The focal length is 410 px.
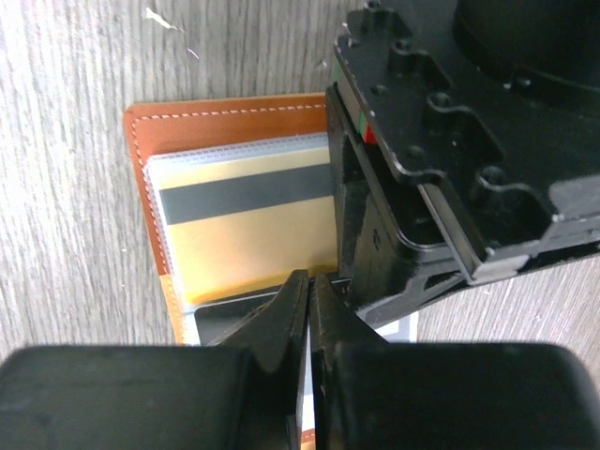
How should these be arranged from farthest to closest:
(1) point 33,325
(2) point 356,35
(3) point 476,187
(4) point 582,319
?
(4) point 582,319 → (1) point 33,325 → (2) point 356,35 → (3) point 476,187

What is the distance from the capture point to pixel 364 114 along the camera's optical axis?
8.8cm

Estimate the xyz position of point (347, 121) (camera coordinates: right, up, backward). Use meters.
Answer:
(0.012, 0.027, -0.105)

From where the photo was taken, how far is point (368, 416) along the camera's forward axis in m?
0.030

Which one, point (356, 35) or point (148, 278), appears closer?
point (356, 35)

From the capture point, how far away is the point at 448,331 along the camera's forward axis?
0.205 meters

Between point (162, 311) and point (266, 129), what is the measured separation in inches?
3.17

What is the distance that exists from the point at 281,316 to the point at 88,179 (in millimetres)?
79

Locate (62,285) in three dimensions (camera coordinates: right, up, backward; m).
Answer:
(-0.082, -0.021, -0.142)

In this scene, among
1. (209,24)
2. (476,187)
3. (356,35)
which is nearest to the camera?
(476,187)

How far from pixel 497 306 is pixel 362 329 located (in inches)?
5.87

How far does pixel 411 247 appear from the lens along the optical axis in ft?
0.249

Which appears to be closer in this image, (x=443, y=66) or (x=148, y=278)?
(x=443, y=66)

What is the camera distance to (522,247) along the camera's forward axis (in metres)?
0.061

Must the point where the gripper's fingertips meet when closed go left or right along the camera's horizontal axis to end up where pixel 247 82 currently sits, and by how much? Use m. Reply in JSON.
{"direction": "left", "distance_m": 0.019}

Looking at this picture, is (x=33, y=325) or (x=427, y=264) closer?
(x=427, y=264)

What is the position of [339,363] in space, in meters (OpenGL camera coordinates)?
(0.003, -0.011, -0.033)

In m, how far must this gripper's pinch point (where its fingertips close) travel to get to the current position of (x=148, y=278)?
0.058

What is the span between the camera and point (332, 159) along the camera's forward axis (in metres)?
0.129

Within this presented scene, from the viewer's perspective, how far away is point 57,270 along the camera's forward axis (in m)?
0.140

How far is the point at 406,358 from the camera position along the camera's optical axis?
0.033 meters

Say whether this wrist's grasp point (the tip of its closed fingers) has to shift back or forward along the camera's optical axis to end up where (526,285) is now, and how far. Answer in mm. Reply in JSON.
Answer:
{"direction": "forward", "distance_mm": 56}

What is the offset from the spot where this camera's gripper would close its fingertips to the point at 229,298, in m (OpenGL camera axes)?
(-0.028, -0.007, -0.001)

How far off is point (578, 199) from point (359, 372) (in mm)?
55

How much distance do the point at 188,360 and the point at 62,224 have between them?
0.399 ft

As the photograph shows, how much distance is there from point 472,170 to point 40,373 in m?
0.067

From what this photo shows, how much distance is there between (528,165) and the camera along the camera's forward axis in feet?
0.213
